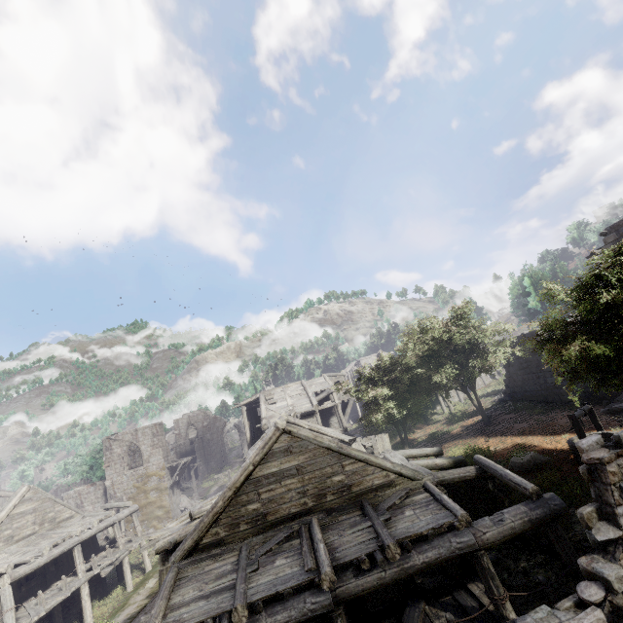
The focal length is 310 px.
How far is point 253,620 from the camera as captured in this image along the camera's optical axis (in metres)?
7.62

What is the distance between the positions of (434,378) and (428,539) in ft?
43.3

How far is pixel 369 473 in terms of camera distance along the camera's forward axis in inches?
431

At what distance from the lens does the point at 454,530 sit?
346 inches

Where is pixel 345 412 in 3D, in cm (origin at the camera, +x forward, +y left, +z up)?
(3500, -377, -1132)

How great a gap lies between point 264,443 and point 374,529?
4303mm

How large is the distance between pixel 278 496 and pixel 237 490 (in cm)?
143

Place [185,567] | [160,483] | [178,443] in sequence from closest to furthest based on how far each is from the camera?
1. [185,567]
2. [160,483]
3. [178,443]

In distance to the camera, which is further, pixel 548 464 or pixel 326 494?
pixel 548 464

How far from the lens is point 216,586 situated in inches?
337

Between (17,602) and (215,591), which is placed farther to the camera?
(17,602)

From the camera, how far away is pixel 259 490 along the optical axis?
1060cm

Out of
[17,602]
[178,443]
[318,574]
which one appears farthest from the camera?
[178,443]

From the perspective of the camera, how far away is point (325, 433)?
65.1 ft

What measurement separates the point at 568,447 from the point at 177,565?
17.3 metres

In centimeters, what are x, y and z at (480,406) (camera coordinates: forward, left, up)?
(2130, -1155, -649)

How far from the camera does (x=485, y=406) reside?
27750 mm

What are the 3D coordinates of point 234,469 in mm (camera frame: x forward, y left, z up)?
(52844, 13128, -26835)

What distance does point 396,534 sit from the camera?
8766mm

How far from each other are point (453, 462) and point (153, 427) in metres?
34.7

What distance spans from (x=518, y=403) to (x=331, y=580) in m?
22.0

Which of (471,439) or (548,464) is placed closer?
(548,464)

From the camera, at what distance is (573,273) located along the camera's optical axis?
1692 inches
